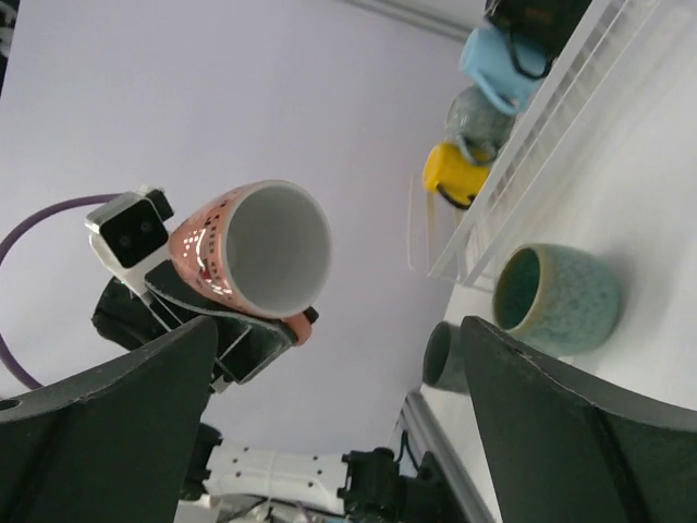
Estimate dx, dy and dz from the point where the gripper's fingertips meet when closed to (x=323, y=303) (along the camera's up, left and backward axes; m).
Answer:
(-0.059, 0.046, -0.730)

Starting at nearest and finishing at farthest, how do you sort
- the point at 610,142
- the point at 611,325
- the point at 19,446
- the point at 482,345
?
the point at 19,446 < the point at 482,345 < the point at 611,325 < the point at 610,142

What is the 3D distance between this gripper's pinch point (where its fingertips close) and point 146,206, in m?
0.219

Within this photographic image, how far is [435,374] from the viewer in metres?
0.587

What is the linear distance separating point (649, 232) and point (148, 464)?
43.0cm

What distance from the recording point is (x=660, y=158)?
1.282 ft

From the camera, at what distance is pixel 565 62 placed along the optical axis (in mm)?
413

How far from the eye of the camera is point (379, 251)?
0.871 m

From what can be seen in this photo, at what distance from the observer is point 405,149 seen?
2.782 feet

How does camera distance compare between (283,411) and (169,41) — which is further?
(283,411)

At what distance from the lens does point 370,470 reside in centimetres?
57.8

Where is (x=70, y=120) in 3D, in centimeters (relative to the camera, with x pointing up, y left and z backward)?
(27.5, 52.8, -80.1)

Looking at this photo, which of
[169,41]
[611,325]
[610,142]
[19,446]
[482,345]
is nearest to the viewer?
[19,446]

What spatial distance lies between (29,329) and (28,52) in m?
0.528

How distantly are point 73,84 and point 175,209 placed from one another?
0.967 ft

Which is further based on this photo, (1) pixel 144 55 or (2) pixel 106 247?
(1) pixel 144 55

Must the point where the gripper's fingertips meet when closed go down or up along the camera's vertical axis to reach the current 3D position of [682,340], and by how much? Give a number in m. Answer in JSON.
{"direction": "down", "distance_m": 0.037}

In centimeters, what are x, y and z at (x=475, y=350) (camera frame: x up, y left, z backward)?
(-2.7, -4.0, -13.3)

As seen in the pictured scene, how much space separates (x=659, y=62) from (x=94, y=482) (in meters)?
0.562

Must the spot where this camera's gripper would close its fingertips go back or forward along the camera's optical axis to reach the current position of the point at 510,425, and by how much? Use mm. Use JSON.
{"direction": "back", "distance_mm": 43}

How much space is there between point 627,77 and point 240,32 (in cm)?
65.4

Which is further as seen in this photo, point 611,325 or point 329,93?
point 329,93

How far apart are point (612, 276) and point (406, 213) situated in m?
0.503

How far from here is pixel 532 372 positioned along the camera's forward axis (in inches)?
3.71

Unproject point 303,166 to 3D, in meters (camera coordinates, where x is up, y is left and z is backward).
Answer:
(0.194, 0.089, -0.840)

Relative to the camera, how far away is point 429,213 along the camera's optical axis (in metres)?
0.737

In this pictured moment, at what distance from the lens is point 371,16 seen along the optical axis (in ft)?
2.660
